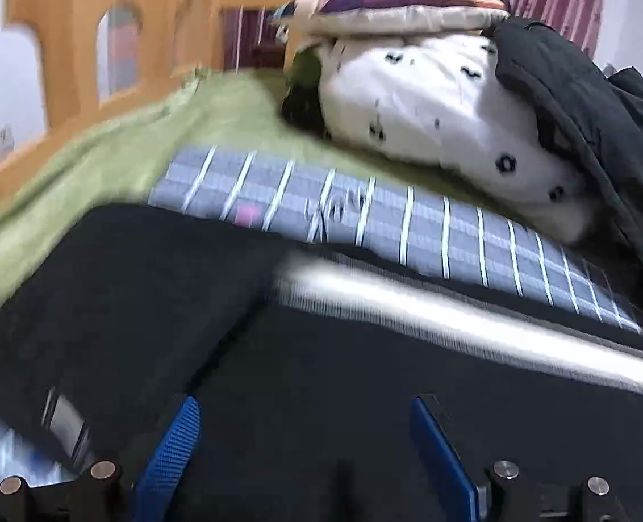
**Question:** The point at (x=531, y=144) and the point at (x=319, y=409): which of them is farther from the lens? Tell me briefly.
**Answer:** Probably the point at (x=531, y=144).

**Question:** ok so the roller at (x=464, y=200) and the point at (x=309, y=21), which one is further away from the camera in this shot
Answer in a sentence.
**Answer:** I don't see any roller in this image.

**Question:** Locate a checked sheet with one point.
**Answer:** (x=423, y=232)

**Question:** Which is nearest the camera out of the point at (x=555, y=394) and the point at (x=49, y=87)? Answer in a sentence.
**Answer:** The point at (x=555, y=394) is nearer the lens.

